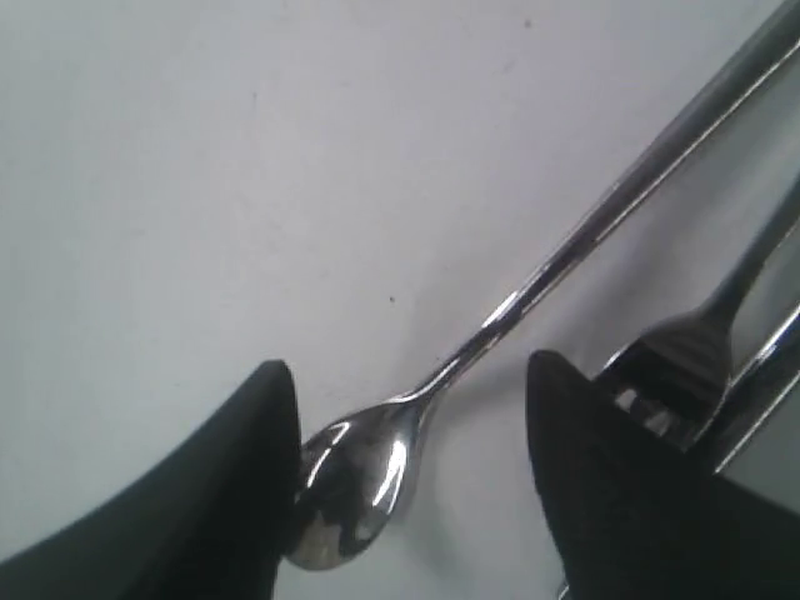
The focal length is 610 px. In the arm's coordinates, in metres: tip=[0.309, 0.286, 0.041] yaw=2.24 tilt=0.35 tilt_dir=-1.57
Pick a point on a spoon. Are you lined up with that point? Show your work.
Spoon: at (363, 459)
Going straight down, the gripper lands at: (434, 381)
Gap right in the picture ≈ -0.014 m
Gap up in the picture ≈ -0.017 m
Picture right, in the arm's axes = (cos(yaw), sin(yaw)) = (cos(2.24), sin(2.24)) = (-0.620, 0.784)
Picture up, in the arm's axes = (-sin(yaw), cos(yaw)) = (-0.784, -0.620)
Move = gap right × picture right + gap up × picture up = -0.014 × (-0.620, 0.784) + (-0.017) × (-0.784, -0.620) = (0.022, 0.000) m
Goal = tip + move = (0.309, 0.286) + (0.022, 0.000) = (0.331, 0.286) m
Distance to move = √(0.022² + 0.000²) = 0.022 m
Lined up (within 0.02 m)? 0.022 ≥ 0.02, so no
